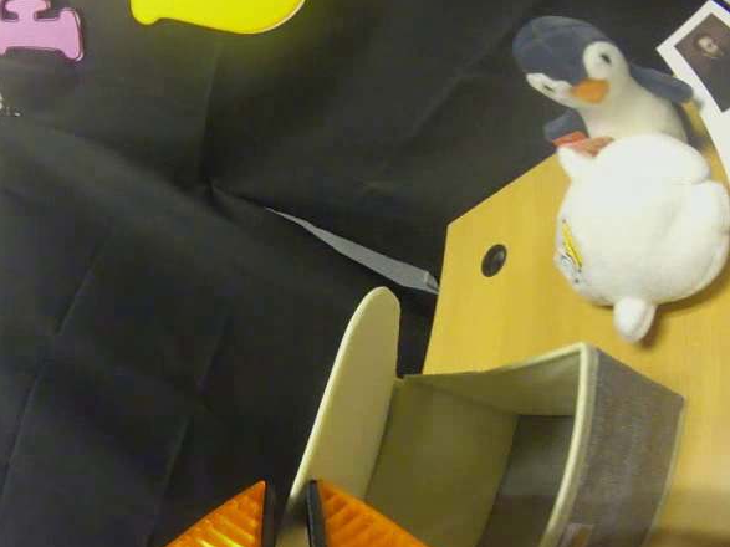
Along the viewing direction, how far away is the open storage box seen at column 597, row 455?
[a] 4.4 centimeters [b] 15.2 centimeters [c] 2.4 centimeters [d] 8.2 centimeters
b
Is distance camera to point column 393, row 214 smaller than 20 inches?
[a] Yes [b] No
b
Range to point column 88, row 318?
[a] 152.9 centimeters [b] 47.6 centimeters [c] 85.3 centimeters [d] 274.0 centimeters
c
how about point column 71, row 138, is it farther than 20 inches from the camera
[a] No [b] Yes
b
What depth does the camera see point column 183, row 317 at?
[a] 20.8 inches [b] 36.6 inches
b
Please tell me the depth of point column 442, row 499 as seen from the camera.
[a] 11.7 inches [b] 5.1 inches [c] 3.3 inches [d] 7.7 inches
a
